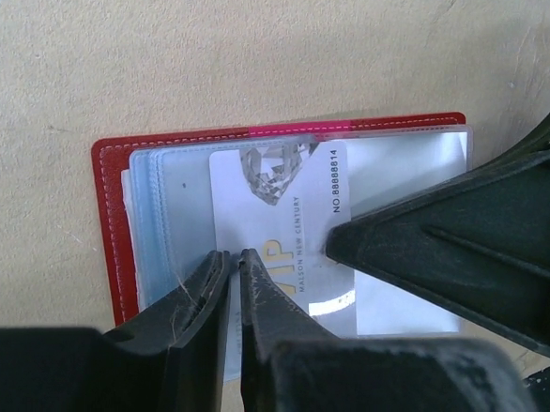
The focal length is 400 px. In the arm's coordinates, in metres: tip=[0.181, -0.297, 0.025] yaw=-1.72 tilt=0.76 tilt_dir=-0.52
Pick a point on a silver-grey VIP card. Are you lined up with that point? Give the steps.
Silver-grey VIP card: at (282, 200)
Going straight down, the gripper lands at: (221, 247)
Offset right in the image ≈ 0.021 m
Offset up in the image ≈ 0.019 m
Image right, in the arm's axes = (cos(yaw), sin(yaw)) = (cos(-1.72), sin(-1.72)) = (-0.149, -0.989)
Image up, in the arm's axes = (-sin(yaw), cos(yaw)) = (0.989, -0.149)
Move = offset right * image right + offset up * image up = 0.021 * (-0.149, -0.989) + 0.019 * (0.989, -0.149) = (0.016, -0.024) m
Goal = tip + move = (0.181, -0.297) + (0.016, -0.024) = (0.197, -0.321) m
Length of the move = sqrt(0.016^2 + (-0.024)^2) = 0.029 m
Lined up (within 0.02 m)? 0.029 >= 0.02, so no
